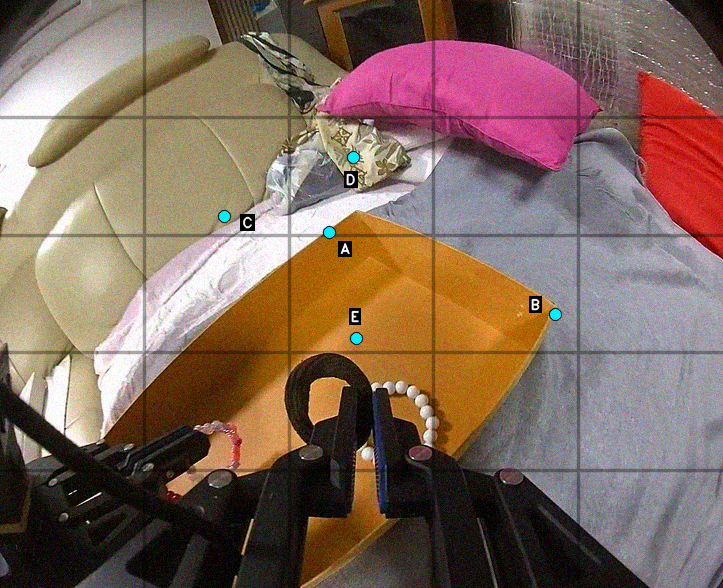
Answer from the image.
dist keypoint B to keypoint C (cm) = 51.6
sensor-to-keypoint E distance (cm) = 25.1
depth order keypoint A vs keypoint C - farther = keypoint C
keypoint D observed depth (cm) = 45.2
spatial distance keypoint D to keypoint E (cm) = 33.3
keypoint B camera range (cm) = 22.4
